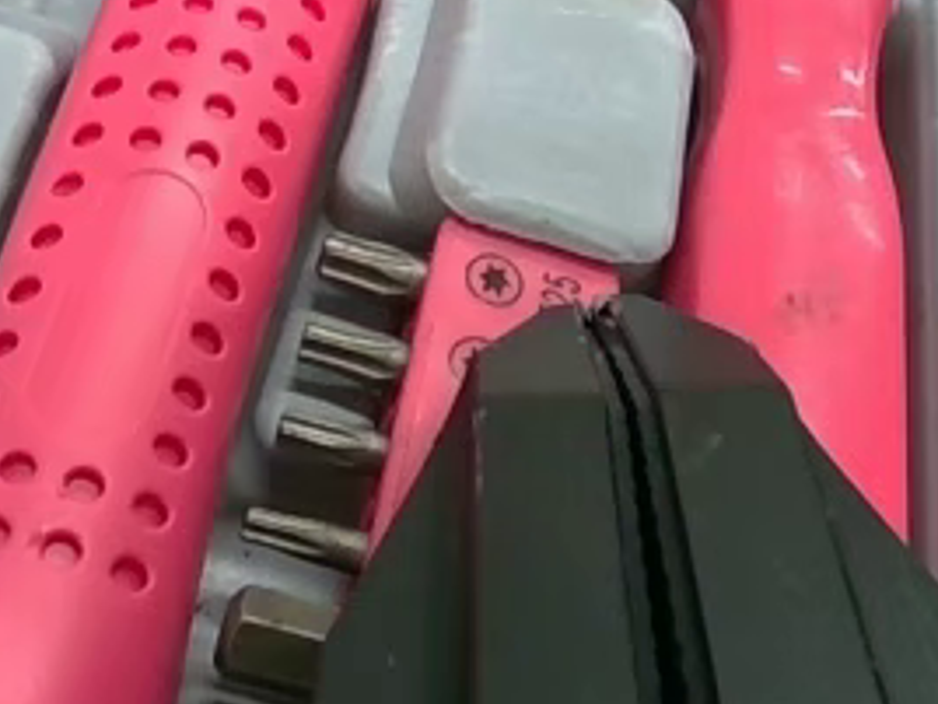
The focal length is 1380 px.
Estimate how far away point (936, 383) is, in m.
0.117
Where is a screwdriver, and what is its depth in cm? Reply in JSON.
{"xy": [792, 250], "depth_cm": 11.8}
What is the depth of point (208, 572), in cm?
10.1
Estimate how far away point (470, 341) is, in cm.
10.8
